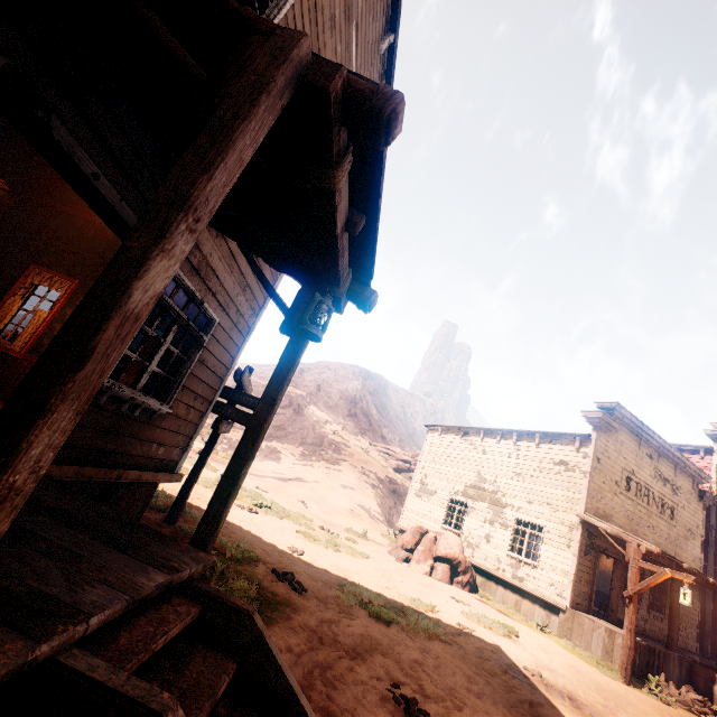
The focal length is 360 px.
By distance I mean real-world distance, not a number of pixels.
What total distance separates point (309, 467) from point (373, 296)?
31.2 metres

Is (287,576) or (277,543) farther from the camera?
(277,543)

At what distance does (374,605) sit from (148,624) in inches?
263

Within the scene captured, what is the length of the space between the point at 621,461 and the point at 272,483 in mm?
19100

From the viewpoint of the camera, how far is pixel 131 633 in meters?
1.77

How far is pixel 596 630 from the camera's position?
11.4 metres

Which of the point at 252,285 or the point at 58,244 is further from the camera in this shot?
the point at 58,244

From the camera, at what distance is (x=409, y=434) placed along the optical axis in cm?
7288

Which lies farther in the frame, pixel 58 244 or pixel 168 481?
pixel 58 244

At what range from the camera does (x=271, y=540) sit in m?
9.13

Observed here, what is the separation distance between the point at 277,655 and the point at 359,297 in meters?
2.84

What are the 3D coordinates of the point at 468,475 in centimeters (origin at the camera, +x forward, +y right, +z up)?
(1847, 568, -603)

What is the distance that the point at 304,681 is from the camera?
3.58 metres

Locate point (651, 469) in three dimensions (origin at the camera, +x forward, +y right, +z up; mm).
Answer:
(16062, 13126, -4994)

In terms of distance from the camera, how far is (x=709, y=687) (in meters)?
11.5

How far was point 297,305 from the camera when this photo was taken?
3.70 metres

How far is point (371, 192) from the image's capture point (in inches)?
97.2

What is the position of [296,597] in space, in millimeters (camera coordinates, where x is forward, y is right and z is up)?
(5746, -997, -3834)

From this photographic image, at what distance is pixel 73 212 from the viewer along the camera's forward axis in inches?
293

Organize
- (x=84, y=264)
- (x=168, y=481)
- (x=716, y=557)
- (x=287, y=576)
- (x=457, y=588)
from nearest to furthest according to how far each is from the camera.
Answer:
(x=168, y=481)
(x=287, y=576)
(x=84, y=264)
(x=457, y=588)
(x=716, y=557)

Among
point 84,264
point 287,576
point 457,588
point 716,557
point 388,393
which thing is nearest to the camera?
point 287,576

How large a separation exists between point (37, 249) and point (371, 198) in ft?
26.7

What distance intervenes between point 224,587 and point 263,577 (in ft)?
4.91
